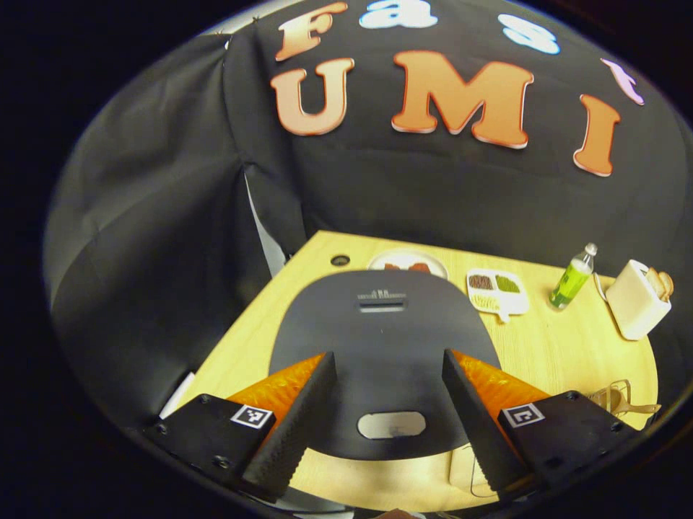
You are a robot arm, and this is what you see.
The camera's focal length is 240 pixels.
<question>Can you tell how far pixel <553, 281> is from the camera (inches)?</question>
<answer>18.7 inches</answer>
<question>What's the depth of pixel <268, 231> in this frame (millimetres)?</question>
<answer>1037 millimetres</answer>
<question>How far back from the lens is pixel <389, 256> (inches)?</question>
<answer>24.4 inches</answer>
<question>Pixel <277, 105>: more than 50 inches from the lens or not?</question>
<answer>nope</answer>
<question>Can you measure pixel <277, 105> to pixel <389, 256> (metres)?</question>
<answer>0.708 metres</answer>
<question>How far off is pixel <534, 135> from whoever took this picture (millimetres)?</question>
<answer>352 millimetres</answer>
